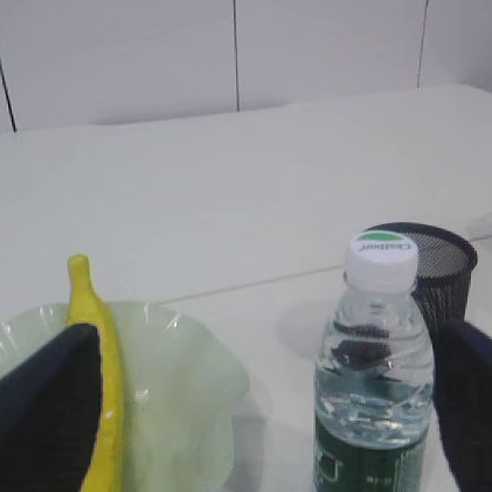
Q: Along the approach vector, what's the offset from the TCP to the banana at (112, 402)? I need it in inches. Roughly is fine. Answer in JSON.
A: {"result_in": 8}
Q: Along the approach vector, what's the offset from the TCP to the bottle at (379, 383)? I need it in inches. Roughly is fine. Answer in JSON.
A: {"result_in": 5}
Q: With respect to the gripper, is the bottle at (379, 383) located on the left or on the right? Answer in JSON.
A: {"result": "right"}
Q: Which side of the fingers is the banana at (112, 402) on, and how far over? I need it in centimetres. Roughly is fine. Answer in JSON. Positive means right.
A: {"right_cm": -9}
